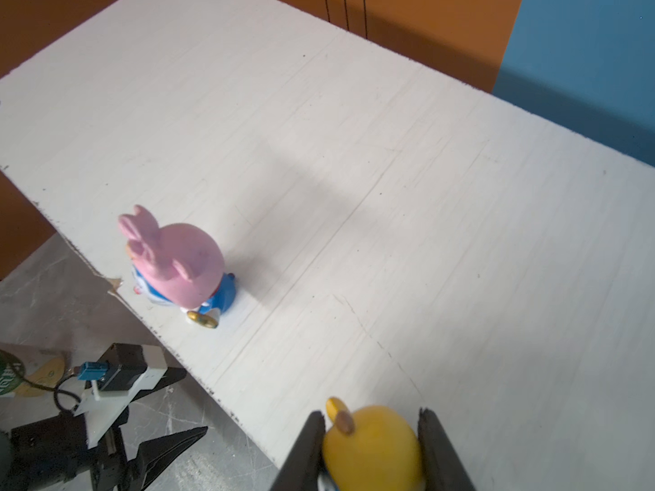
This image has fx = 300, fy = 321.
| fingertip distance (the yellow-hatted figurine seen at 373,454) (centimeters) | 1.7 |
